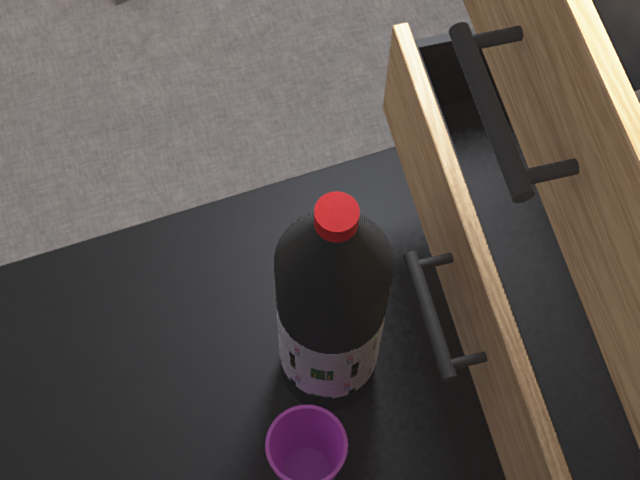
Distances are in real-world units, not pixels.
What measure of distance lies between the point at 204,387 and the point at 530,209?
338 millimetres

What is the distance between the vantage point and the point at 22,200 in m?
1.986

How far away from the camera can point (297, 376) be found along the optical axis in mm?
870

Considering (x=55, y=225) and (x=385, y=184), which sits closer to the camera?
(x=385, y=184)

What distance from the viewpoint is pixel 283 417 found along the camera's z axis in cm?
83.3

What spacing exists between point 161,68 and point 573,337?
1496mm

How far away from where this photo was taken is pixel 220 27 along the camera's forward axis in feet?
7.136

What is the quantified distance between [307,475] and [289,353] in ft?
0.434

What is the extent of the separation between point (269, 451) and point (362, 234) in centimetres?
22.4

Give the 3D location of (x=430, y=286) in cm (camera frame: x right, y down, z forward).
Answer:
(10.7, 4.5, 98.5)

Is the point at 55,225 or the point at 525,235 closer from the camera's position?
the point at 525,235

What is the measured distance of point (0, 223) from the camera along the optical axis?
1964 mm

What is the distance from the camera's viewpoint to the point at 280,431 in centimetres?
84.9

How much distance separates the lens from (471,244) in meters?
0.705

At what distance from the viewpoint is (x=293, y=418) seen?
84.7cm

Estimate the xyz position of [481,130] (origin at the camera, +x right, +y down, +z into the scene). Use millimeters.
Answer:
(140, -95, 881)

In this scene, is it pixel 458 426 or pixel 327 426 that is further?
pixel 458 426
